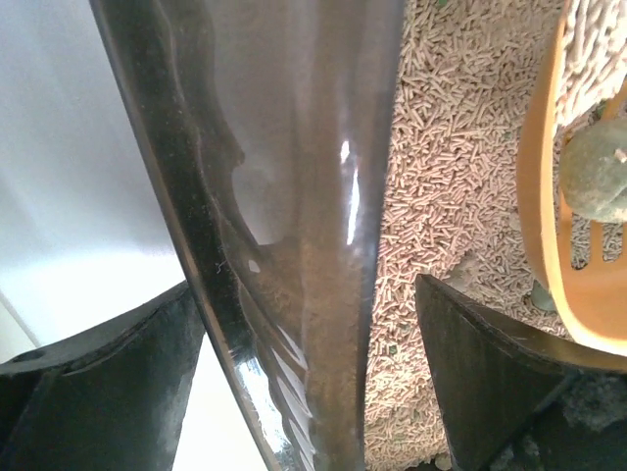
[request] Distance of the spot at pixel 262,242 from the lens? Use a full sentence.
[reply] From where the picture was taken, the spot at pixel 262,242 is about 8.0 centimeters away.
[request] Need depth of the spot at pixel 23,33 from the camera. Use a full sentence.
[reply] In this image, the depth of the spot at pixel 23,33 is roughly 11.0 centimeters.
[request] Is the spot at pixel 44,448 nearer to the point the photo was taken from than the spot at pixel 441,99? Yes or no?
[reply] yes
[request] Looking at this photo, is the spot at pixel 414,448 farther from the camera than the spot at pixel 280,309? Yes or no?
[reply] yes
